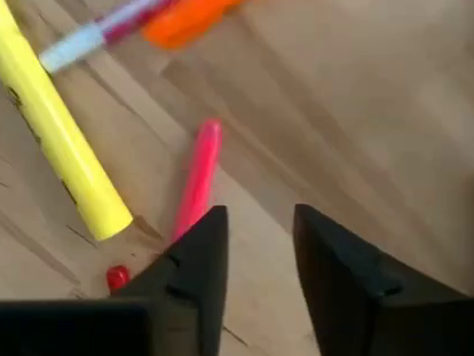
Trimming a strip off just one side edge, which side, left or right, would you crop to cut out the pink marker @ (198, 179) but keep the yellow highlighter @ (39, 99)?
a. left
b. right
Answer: b. right
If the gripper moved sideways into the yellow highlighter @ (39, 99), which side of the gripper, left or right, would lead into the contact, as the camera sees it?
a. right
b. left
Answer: b. left
